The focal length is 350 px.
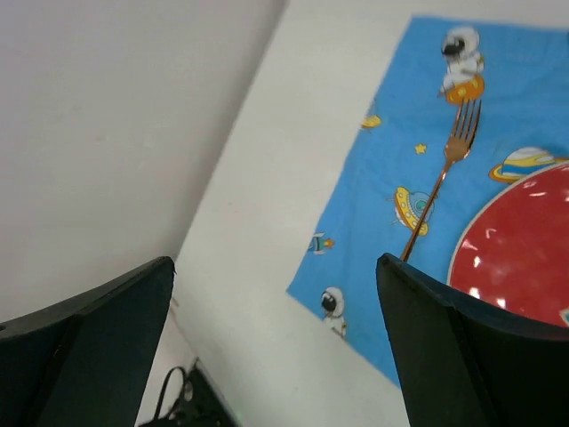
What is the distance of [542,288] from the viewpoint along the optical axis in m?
0.28

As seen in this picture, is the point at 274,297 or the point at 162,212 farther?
the point at 162,212

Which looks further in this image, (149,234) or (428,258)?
(149,234)

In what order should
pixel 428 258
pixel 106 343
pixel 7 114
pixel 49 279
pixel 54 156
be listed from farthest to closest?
1. pixel 49 279
2. pixel 54 156
3. pixel 7 114
4. pixel 428 258
5. pixel 106 343

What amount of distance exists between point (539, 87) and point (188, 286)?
55.4 cm

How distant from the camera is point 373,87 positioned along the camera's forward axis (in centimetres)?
41.3

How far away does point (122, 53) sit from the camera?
1.488ft

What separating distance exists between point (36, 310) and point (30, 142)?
0.29 metres

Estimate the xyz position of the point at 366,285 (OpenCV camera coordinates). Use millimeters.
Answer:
(89, 77, 391)

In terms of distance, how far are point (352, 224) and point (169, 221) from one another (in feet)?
1.20

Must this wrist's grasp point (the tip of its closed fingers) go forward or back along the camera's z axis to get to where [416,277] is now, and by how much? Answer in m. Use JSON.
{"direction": "back", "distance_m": 0.038}

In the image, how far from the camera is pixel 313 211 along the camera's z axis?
17.81 inches

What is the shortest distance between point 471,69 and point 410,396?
1.111 feet

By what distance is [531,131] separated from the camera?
0.992 feet

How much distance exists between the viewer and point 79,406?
0.08 metres

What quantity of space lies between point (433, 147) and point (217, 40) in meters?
0.35

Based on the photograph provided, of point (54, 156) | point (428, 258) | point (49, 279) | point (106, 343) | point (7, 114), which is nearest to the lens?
point (106, 343)

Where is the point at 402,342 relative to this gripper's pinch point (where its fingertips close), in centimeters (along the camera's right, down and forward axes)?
(4.4, 2.3, -3.2)

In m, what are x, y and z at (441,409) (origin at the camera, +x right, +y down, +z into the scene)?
(0.039, 0.049, 0.087)

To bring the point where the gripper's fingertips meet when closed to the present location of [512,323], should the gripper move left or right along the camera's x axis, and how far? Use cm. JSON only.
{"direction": "right", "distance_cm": 5.4}

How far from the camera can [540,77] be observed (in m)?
0.30

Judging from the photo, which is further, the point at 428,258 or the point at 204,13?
the point at 204,13

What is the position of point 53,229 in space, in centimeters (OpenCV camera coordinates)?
(-34.7, 2.1, 51.9)

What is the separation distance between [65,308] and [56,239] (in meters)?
0.53

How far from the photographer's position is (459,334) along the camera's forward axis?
0.08 meters

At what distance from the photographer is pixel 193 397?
55.8 cm

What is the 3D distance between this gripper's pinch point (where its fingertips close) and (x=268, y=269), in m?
0.35
